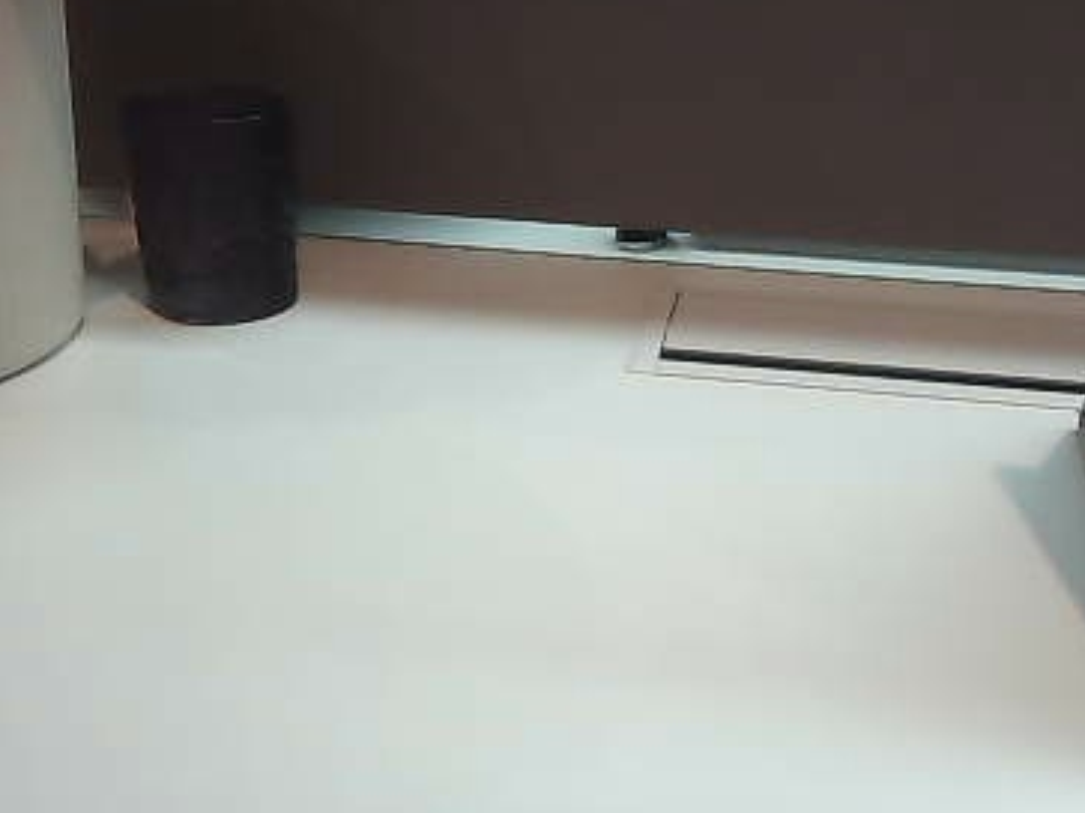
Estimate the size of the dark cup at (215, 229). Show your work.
Actual span ≈ 10.9 cm
Endpoints: (203, 91), (223, 320)
Apparent span = √((223 - 203)² + (320 - 91)²) = 230 px
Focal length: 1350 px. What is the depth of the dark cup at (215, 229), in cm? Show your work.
Depth = focal length × actual span / apparent span = 1350 × 10.9 / 230 = 64.0 cm
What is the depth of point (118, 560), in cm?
46.4
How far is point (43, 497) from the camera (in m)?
0.503
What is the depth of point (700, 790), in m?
0.364
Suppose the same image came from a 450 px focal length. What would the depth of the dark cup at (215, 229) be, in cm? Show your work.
Depth = focal length × actual span / apparent span = 450 × 10.9 / 230 = 21.3 cm
